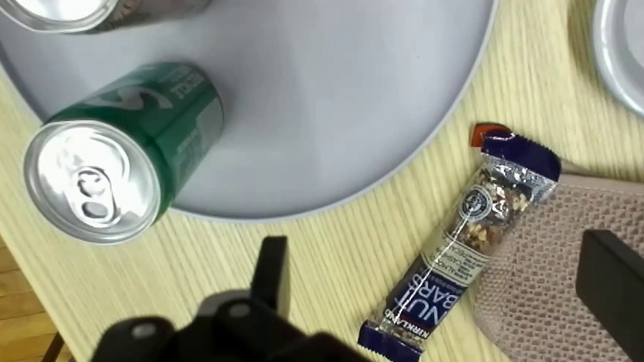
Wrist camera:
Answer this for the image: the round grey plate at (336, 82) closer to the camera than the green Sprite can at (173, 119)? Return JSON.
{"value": false}
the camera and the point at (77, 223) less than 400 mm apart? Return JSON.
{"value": true}
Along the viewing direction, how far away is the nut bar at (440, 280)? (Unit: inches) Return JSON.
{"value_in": 12.2}
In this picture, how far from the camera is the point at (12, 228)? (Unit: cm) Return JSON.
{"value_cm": 34.5}
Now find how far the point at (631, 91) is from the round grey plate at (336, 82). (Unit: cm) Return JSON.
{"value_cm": 14.9}
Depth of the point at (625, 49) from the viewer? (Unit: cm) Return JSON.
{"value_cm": 27.1}
